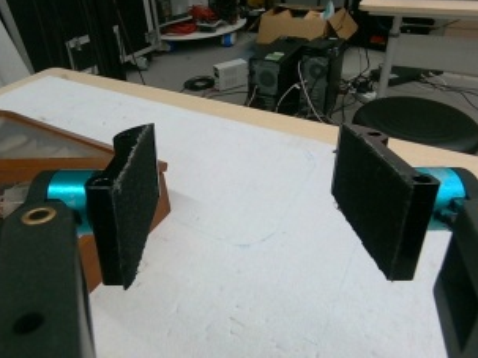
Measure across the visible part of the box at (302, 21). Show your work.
True span ~ 67.0 cm
Opposite edges: (261, 24), (352, 19)
Apparent span = sqrt((352 - 261)**2 + (24 - 19)**2) = 91 px
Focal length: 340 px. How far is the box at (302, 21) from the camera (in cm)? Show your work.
Distance from the camera = focal length * true span / apparent span = 340 * 67.0 / 91 = 250.3 cm
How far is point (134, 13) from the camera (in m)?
2.404
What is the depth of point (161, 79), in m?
2.422
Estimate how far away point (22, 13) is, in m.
1.696
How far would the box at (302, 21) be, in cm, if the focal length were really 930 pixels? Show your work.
Distance from the camera = focal length * true span / apparent span = 930 * 67.0 / 91 = 684.7 cm
